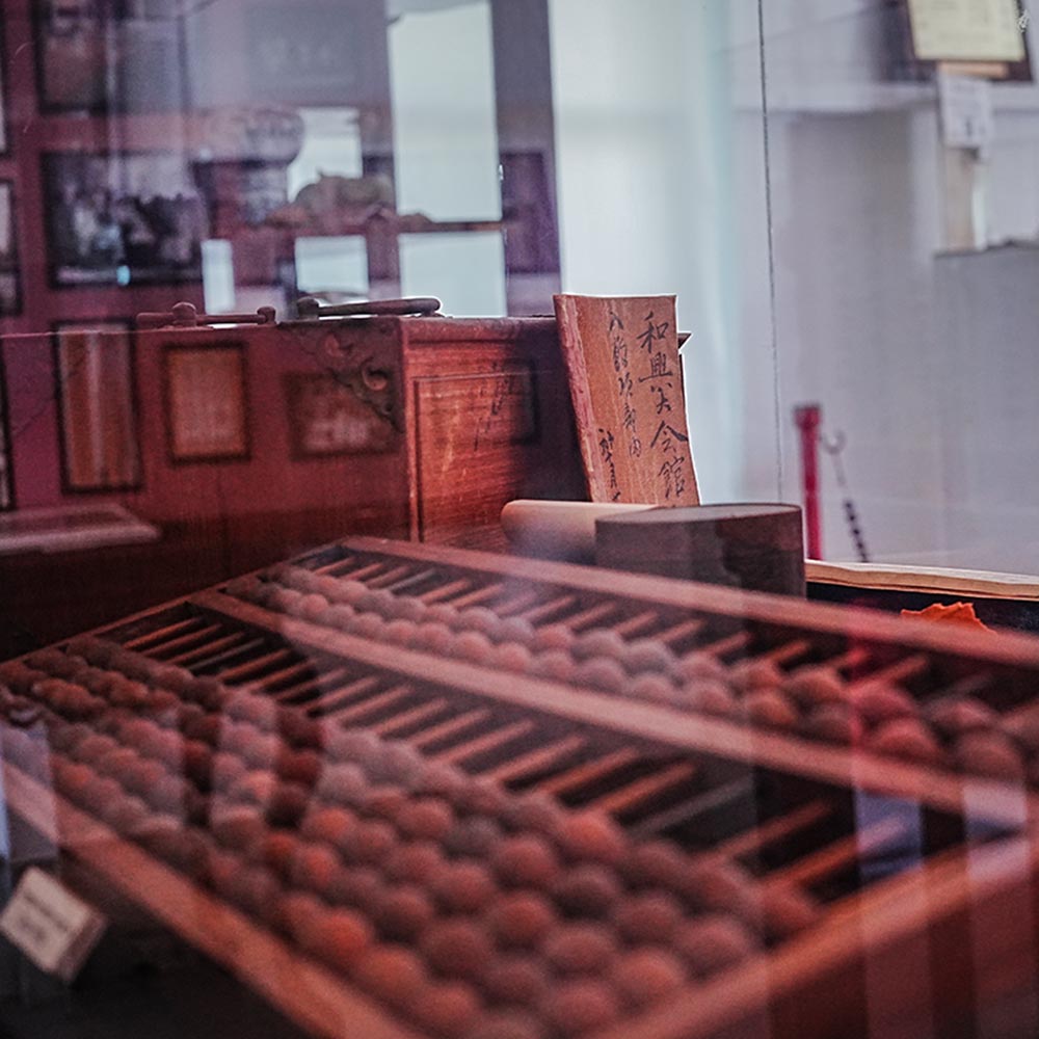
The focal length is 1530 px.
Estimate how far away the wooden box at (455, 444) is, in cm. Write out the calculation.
Endpoints: (290, 323), (555, 323)
Physical size ≈ 25.2 cm
Apparent size = 555 − 290 = 265 px
Distance from the camera = focal length × physical size / apparent size = 1530 × 25.2 / 265 = 145.5 cm
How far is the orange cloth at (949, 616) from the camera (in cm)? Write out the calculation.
Endpoints: (900, 615), (988, 627)
Physical size ≈ 9.1 cm
Apparent size = √((988 − 900)² + (627 − 615)²) = 89 px
Distance from the camera = focal length × physical size / apparent size = 1530 × 9.1 / 89 = 156.4 cm
